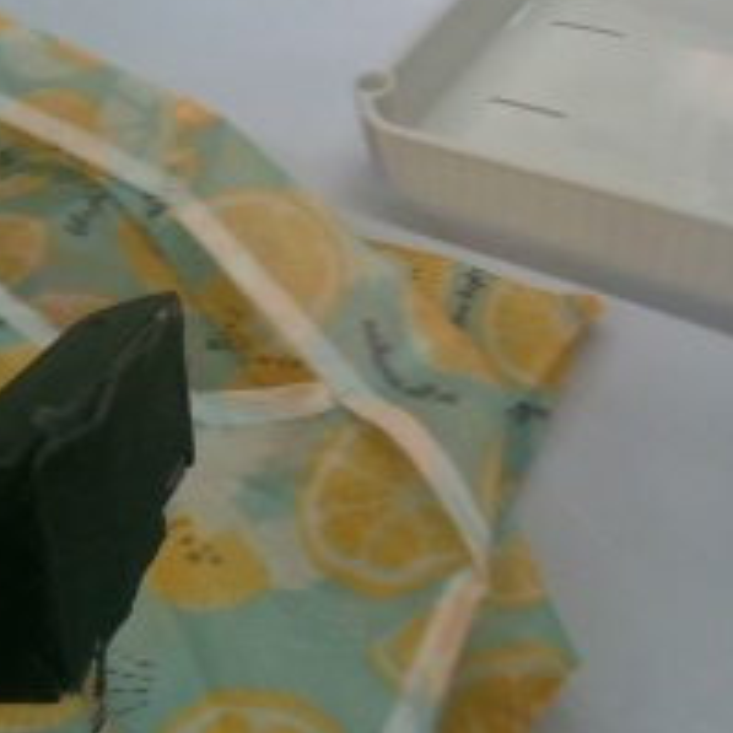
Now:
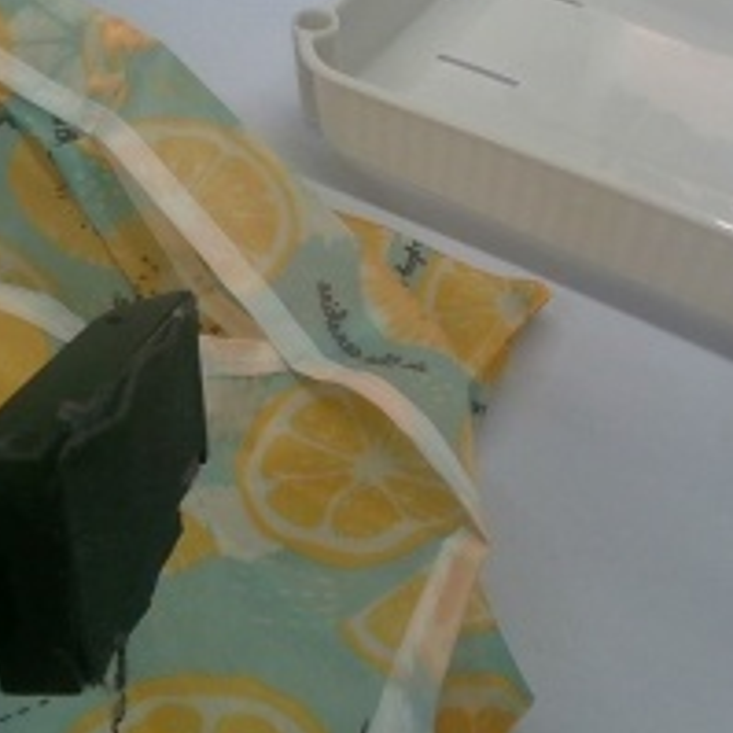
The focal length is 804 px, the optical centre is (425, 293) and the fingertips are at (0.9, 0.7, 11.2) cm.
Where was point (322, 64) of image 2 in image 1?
[381, 120]
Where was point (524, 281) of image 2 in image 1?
[577, 296]
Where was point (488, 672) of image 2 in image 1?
[530, 642]
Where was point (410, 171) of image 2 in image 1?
[469, 207]
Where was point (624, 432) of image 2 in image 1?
[680, 429]
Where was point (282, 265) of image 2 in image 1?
[331, 310]
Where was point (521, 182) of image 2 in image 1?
[570, 207]
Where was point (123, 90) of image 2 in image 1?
[194, 163]
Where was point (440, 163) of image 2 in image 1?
[495, 197]
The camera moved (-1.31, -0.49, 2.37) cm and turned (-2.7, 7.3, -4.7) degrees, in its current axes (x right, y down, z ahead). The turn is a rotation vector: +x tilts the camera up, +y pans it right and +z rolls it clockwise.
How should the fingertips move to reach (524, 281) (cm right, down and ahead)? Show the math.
Same point in image 1: (577, 296)
Lens distortion: small
Without the rotation = (577, 296) rotated by (2.7, -7.3, 4.7) degrees = (474, 266)
Shift in x = 474 - 524 = -50 px
Pixels from centre = 474 - 425 = 49 px
Depth = (focal length × move right - pixels from centre × move ahead) / shift = (804 × (-1.31) - 49 × 2.37) / (-50) = (-1053.24 - 116.13) / (-50) = -1169.37 / (-50) = 23.4 cm
Right of the camera = (x - centre x) × depth / focal length = (524 - 425) × 23.4 / 804 = 2.9 cm
Down from the camera = (y - centre y) × depth / focal length = (281 - 293) × 23.4 / 804 = -0.3 cm
From the fingertips = (right, down, depth) - fingertips = (2.9, -0.3, 23.4) - (0.9, 0.7, 11.2) = (2.0, -1.0, 12.2) cm
Would the fingertips close on that exact spot? no
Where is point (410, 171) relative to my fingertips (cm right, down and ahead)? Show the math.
Same point in image 1: (469, 207)
Lens distortion: small
Without the rotation = (469, 207) rotated by (2.7, -7.3, 4.7) degrees = (375, 168)
Shift in x = 375 - 410 = -35 px
Pixels from centre = 375 - 425 = -50 px
Depth = (focal length × move right - pixels from centre × move ahead) / shift = (804 × (-1.31) - (-50) × 2.37) / (-35) = (-1053.24 - (-118.5)) / (-35) = -934.74 / (-35) = 26.7 cm
Right of the camera = (x - centre x) × depth / focal length = (410 - 425) × 26.7 / 804 = -0.5 cm
Down from the camera = (y - centre y) × depth / focal length = (171 - 293) × 26.7 / 804 = -4.1 cm
From the fingertips = (right, down, depth) - fingertips = (-0.5, -4.1, 26.7) - (0.9, 0.7, 11.2) = (-1.4, -4.8, 15.5) cm
Would the fingertips close on that exact spot? no
